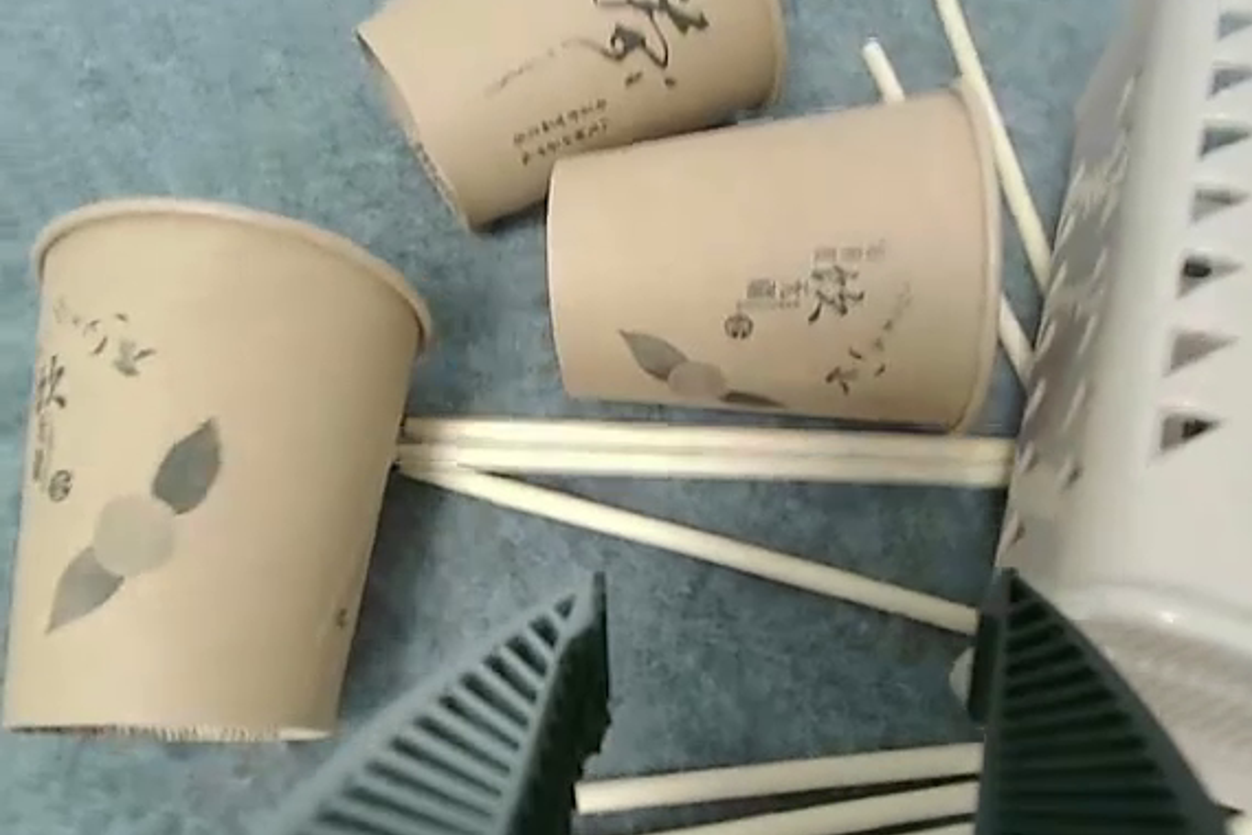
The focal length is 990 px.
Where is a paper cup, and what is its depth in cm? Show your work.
Position in the image: (200, 471)
Edge pixels: (200, 736), (237, 208)
Apparent size = √((237 - 200)² + (736 - 208)²) = 529 px
Real size ≈ 7.9 cm
Depth = focal length · real size / apparent size = 990 · 7.9 / 529 = 14.8 cm
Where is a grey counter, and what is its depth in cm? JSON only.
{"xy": [200, 31], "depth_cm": 23.1}
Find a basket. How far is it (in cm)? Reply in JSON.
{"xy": [1231, 339], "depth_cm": 15.9}
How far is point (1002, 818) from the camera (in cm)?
8.6
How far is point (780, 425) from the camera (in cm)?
20.6
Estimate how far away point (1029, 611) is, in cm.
11.6
